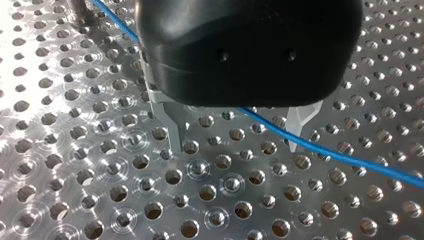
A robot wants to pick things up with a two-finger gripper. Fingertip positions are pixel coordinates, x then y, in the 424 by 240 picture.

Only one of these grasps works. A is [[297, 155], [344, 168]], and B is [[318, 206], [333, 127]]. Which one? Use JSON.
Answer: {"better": "B", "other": "too_narrow"}

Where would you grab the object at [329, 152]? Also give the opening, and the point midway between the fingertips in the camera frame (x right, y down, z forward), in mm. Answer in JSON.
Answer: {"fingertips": [[316, 187], [320, 136]], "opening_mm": 32, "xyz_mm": [56, 17, 166]}

